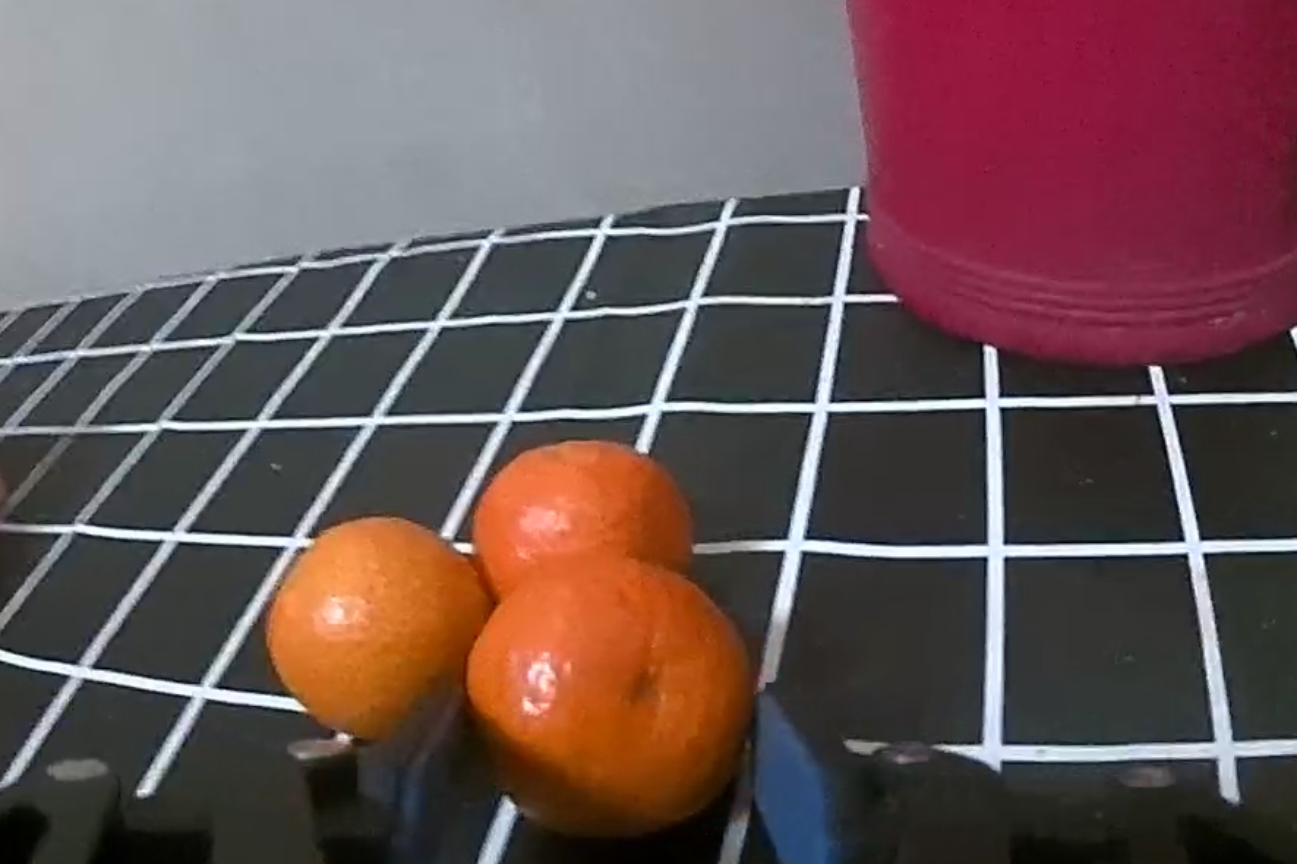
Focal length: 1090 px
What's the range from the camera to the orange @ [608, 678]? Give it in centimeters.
Estimated at 13.1 centimeters.

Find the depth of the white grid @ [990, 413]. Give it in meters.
0.228 meters.

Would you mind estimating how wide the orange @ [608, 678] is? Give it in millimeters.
Close to 35 millimeters.

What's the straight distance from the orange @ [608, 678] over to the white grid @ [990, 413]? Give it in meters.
roughly 0.133 meters

